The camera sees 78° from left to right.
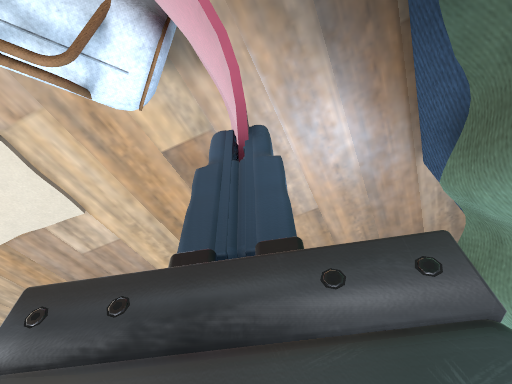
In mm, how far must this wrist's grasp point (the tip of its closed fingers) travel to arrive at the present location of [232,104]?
47

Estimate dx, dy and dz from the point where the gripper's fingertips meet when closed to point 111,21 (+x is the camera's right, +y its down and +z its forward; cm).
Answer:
(-17.4, -19.3, 24.2)

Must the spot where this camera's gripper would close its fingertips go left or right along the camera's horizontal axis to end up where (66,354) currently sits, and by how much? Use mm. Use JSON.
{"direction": "left", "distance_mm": 29}

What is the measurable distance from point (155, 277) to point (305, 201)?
92.0 centimetres

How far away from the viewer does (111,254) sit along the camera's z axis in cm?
105.5

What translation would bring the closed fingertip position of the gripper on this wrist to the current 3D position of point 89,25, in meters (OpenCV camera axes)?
(-0.190, -0.177, 0.221)

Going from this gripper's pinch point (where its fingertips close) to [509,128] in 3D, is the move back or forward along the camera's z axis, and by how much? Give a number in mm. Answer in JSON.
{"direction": "forward", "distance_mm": 159}

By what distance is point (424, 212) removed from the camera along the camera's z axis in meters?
1.059

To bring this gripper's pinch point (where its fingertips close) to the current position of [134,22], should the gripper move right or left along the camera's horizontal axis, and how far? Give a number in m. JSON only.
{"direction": "left", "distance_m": 0.148}

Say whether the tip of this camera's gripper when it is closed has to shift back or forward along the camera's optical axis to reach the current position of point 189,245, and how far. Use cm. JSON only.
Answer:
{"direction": "back", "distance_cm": 6.4}

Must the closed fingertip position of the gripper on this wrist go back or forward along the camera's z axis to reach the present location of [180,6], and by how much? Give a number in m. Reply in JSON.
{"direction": "forward", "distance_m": 0.022}

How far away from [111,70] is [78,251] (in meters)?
0.795

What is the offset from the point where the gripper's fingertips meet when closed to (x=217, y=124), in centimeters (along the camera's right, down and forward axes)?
(-8.8, -14.5, 61.5)

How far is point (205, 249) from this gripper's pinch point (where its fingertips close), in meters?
0.076

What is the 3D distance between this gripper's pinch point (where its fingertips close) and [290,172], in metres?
0.745

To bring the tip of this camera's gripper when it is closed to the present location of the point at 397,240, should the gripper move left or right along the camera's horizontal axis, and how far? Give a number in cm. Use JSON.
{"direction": "right", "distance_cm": 3.4}

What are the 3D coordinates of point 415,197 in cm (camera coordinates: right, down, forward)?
(50.4, 1.7, 100.6)

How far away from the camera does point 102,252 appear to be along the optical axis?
104.4 cm

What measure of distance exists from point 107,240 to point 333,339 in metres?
1.078

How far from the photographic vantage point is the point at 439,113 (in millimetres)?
653
